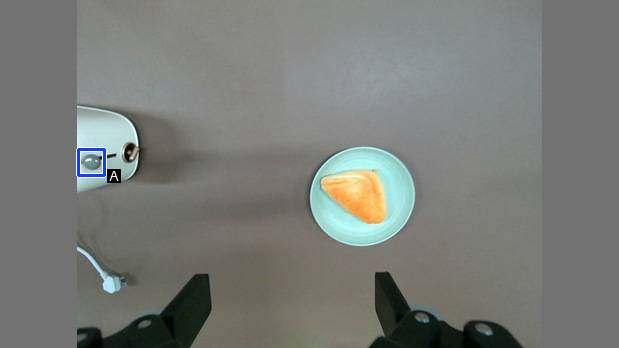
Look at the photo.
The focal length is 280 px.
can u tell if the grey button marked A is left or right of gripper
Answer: left
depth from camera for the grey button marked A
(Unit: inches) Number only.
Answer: 16.5
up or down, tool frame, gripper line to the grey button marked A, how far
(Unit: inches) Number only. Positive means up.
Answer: 1.5
